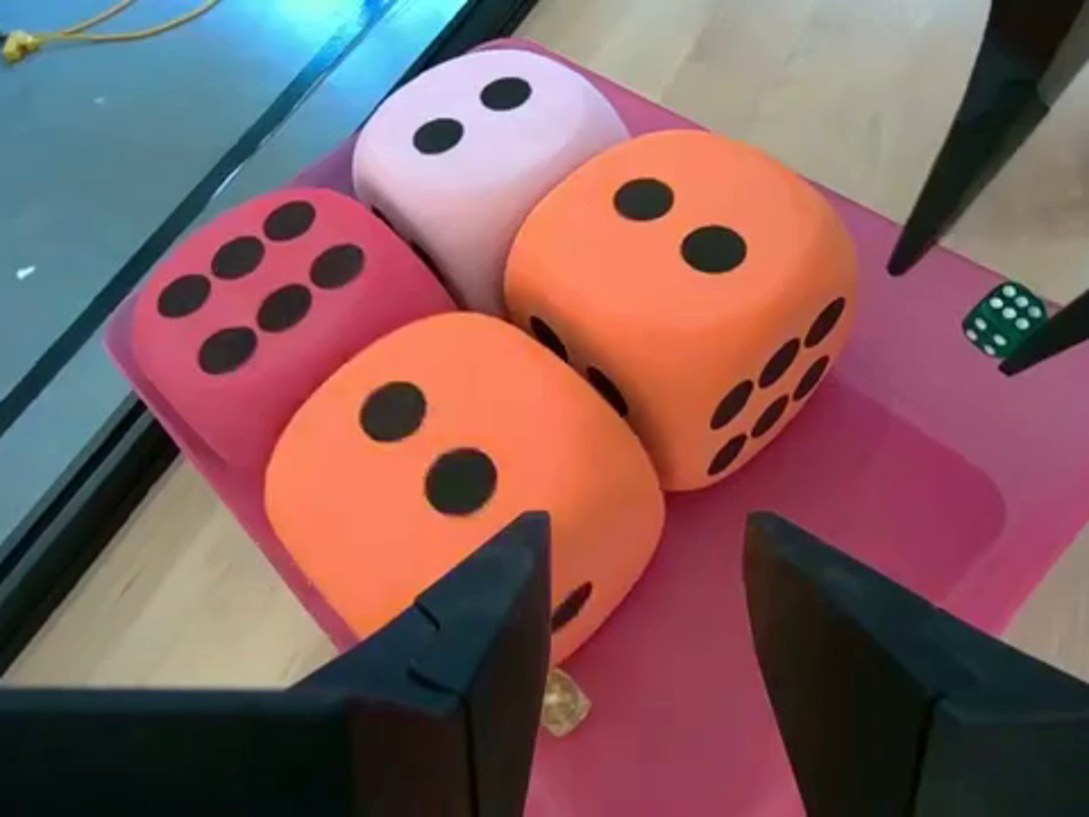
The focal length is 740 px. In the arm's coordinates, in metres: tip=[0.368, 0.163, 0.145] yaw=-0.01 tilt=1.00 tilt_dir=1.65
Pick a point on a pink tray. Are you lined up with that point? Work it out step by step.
Pink tray: at (929, 500)
Spot straight below the gripper: (670, 758)
Offset right in the picture ≈ 0.092 m
Offset up in the picture ≈ 0.073 m
Picture right, in the arm's axes = (cos(yaw), sin(yaw)) = (cos(-0.01), sin(-0.01)) = (1.000, -0.010)
Picture up, in the arm's axes = (-sin(yaw), cos(yaw)) = (0.010, 1.000)
Move = offset right × picture right + offset up × picture up = 0.092 × (1.000, -0.010) + 0.073 × (0.010, 1.000) = (0.093, 0.072) m
Target = tip + move = (0.368, 0.163) + (0.093, 0.072) = (0.461, 0.235) m
Length of the move = √(0.093² + 0.072²) = 0.118 m
Lined up (within 0.02 m)? 0.118 ≥ 0.02, so no
